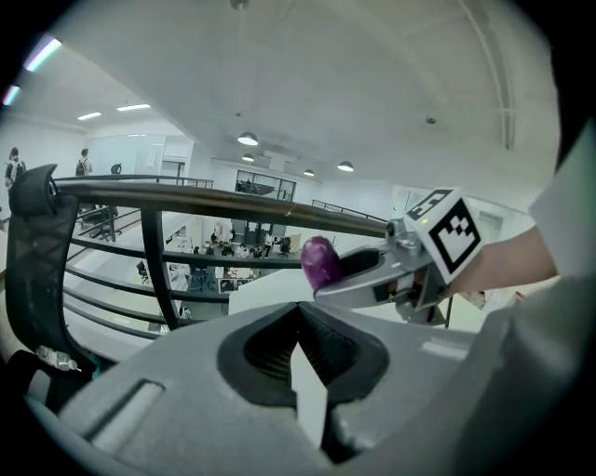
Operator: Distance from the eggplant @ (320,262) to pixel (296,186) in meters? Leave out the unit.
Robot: 7.68
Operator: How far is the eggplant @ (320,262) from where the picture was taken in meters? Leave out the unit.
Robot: 0.16
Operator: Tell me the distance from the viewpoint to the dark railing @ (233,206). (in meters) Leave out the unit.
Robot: 0.38
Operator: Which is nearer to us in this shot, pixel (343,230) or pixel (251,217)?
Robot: pixel (251,217)
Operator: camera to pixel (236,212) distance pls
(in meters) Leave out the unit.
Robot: 0.39
